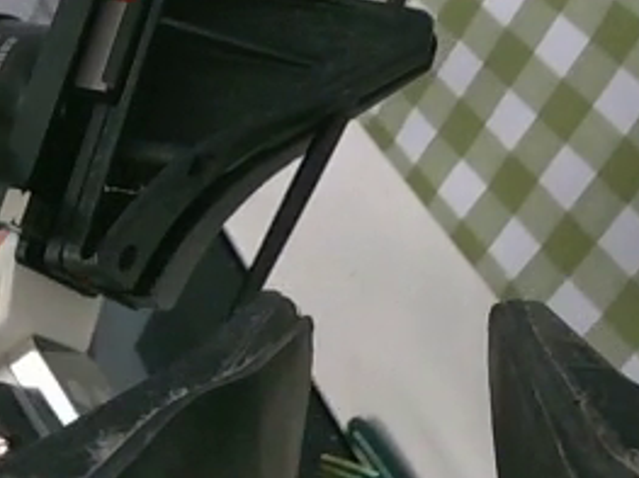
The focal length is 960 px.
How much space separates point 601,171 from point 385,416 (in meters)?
0.198

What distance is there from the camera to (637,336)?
43.1 centimetres

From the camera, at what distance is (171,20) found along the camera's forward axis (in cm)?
28.0

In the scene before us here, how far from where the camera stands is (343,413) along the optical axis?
1.918 ft

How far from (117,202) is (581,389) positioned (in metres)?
0.194

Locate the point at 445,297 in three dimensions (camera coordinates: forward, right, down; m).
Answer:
(0.526, 0.070, 0.032)

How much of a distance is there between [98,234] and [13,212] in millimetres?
23

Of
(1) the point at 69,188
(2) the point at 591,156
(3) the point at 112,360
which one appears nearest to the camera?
(1) the point at 69,188

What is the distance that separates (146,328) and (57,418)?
501 millimetres

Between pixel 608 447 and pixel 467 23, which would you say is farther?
pixel 467 23

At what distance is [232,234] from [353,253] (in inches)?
5.13

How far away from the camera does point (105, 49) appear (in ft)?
0.907

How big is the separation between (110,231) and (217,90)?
0.177ft

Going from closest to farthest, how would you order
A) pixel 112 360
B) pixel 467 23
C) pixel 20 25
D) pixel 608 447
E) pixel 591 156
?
pixel 608 447 → pixel 20 25 → pixel 591 156 → pixel 467 23 → pixel 112 360

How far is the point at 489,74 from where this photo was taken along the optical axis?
1.679ft

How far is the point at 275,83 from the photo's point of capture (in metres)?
0.284

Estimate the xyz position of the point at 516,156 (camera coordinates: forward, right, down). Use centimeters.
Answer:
(49.4, 10.4, -4.4)

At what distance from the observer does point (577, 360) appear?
107mm

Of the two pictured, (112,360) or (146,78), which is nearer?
(146,78)

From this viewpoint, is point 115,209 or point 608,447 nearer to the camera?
point 608,447

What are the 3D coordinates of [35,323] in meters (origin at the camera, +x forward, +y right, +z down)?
(0.281, -0.080, 0.024)

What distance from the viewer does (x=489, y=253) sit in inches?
19.83

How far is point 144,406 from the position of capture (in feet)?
0.314
